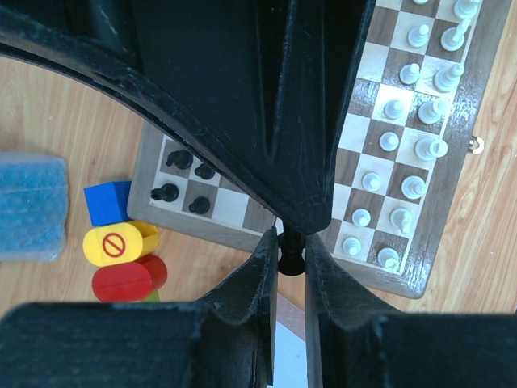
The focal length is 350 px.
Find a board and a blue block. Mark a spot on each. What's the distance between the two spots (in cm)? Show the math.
Board: at (236, 220), depth ~ 32.1 cm
Blue block: at (107, 194), depth ~ 32.8 cm
Gap in the image plane ~ 12.5 cm
Depth gap = 32.8 - 32.1 = 0.7 cm
Distance = sqrt(gap in the image plane**2 + depth gap**2) = sqrt(12.5**2 + 0.7**2) = 12.5 cm
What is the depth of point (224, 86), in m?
0.084
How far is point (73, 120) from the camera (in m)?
0.361
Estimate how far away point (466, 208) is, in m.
0.321
